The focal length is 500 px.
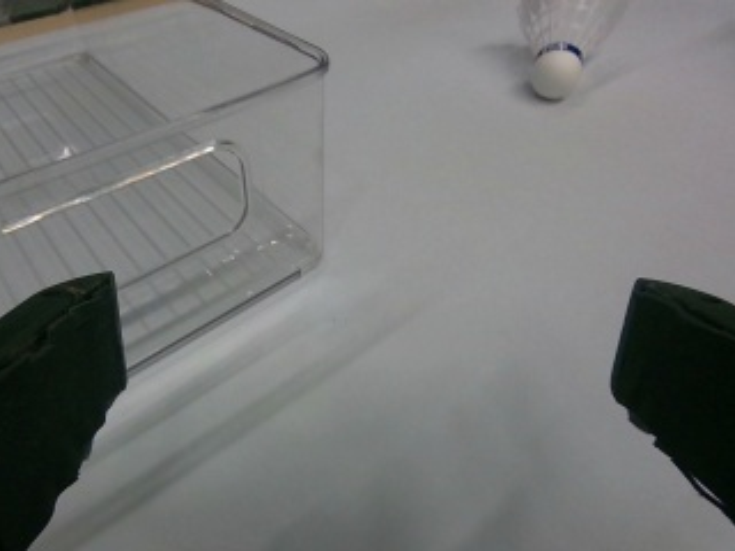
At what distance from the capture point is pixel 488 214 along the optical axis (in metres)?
0.219

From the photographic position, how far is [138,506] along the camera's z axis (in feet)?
0.417

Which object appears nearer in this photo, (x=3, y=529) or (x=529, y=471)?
(x=3, y=529)

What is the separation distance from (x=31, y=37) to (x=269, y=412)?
334mm

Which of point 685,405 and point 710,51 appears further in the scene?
point 710,51

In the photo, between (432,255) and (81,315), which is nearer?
(81,315)

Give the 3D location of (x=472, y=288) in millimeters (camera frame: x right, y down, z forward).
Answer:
(38, 5, 189)

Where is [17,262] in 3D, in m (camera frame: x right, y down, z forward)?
(-0.137, -0.005, 0.183)

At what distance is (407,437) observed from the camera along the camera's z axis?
0.147 m

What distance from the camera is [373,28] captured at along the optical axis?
349 millimetres

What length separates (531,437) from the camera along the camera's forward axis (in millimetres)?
150

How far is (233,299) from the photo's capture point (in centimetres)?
17.7

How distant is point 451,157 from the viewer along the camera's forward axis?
247mm

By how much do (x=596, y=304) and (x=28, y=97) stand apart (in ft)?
1.013

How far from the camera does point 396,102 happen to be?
280 mm

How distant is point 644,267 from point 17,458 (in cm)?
20.9

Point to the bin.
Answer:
(67, 193)

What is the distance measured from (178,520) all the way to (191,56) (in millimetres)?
282
